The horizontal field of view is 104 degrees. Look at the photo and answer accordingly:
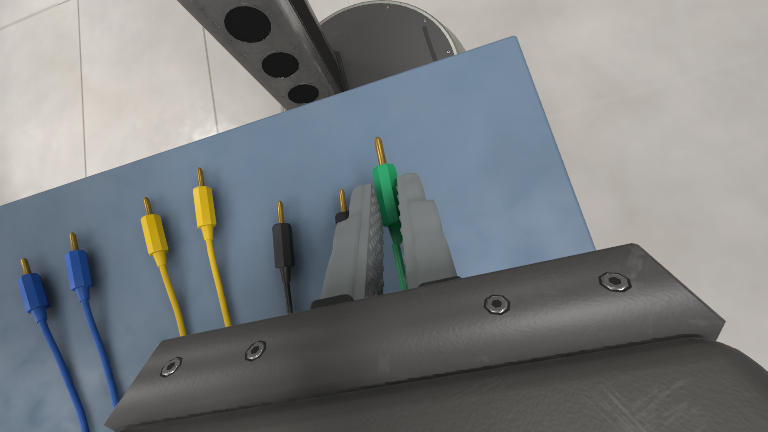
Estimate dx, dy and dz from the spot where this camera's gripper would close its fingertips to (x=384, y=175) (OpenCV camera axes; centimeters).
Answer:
(-0.2, -1.0, -0.4)

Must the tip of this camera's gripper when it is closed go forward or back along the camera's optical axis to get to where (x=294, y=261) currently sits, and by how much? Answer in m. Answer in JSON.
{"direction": "forward", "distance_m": 0.057}

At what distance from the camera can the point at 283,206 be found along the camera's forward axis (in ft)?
0.729

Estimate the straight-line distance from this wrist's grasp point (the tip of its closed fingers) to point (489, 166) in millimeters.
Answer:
85

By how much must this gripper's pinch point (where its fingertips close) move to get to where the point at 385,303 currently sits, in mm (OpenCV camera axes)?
(-2, 29, -87)

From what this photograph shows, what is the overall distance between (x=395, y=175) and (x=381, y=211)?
0.063ft

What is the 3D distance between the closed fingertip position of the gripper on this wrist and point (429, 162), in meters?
0.068

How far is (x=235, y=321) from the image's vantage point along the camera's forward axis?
0.215 meters

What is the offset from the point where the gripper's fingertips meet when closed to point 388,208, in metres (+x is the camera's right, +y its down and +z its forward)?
(-0.001, 0.006, -0.007)

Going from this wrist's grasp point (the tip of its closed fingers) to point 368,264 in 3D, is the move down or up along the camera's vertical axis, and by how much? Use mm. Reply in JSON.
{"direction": "down", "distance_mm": 26}

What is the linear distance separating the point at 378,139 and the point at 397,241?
5.4 centimetres

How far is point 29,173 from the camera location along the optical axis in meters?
1.291

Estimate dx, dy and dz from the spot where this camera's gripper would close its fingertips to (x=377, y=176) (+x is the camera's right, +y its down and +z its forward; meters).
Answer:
(-0.006, -0.010, -0.002)

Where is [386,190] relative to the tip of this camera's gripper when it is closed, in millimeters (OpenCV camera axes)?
(-1, -3, -5)

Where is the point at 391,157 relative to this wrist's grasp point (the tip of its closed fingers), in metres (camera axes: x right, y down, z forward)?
(0.003, -0.031, 0.061)

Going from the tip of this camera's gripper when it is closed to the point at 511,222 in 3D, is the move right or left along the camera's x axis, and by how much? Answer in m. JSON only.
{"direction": "right", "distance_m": 0.078}

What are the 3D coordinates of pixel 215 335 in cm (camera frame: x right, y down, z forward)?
(-4.0, 2.8, 7.2)

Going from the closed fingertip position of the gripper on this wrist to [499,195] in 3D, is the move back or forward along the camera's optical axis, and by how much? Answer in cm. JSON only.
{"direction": "forward", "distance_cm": 4.4}

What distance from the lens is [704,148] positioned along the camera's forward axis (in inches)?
33.67
